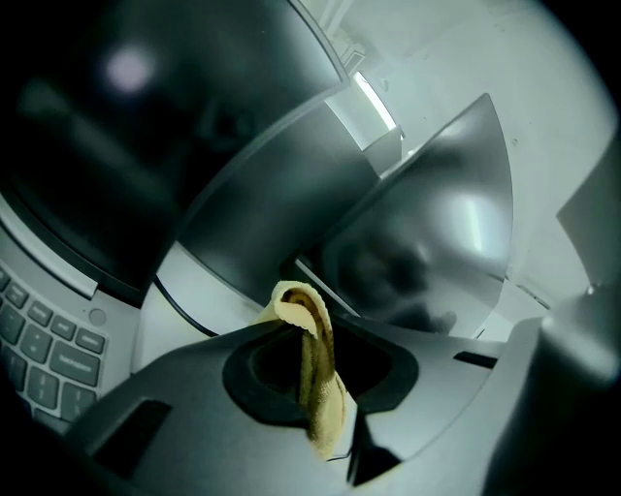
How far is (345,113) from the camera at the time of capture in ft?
6.907

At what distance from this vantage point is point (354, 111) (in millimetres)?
2112

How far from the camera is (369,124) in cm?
224.0

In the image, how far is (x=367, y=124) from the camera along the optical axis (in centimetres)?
223.7

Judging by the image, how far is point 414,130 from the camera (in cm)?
200.4

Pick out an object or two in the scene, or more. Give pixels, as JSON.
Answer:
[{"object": "cloth", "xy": [326, 408]}]

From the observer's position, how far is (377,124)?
2.258 m

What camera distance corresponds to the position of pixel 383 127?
229.3cm
